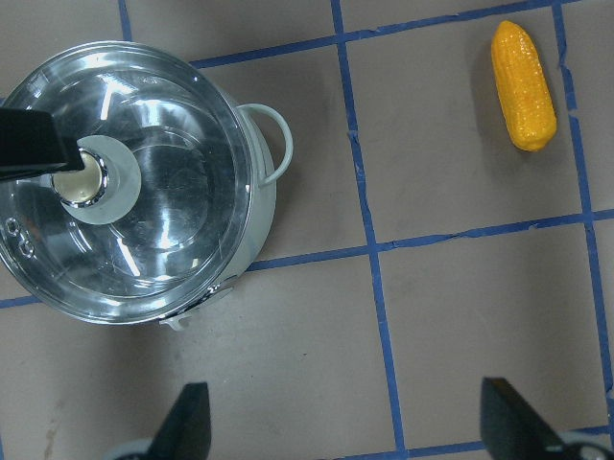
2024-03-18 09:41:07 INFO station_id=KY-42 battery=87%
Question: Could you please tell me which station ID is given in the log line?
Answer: KY-42

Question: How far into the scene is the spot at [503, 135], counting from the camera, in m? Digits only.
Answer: 0.487

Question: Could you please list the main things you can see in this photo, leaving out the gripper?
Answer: A lidded pot, a yellow corn-like object, a tiled surface

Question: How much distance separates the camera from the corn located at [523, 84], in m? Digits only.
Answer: 0.447

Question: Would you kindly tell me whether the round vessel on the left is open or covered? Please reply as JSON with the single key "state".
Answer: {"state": "covered"}

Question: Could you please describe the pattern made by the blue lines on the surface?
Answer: A grid of large rectangles

